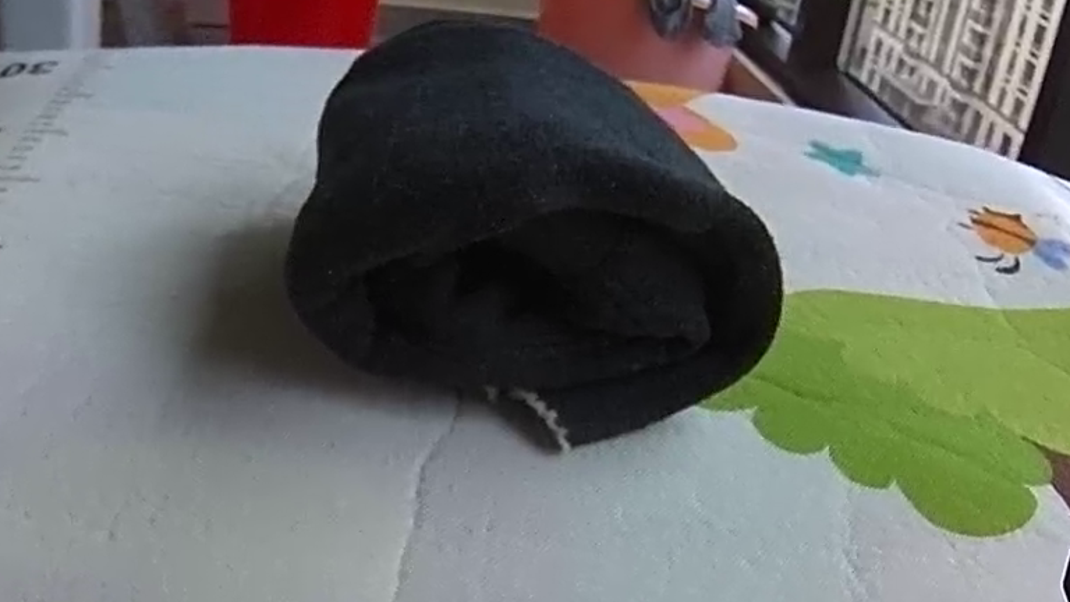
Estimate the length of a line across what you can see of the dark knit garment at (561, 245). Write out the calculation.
Real span ~ 14.8 cm
Edge pixels: (318, 151), (775, 329)
Span in the image = sqrt((775 - 318)**2 + (329 - 151)**2) = 490 px
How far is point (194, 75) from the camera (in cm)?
52.5
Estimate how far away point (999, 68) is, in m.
1.215
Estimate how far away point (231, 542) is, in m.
0.262
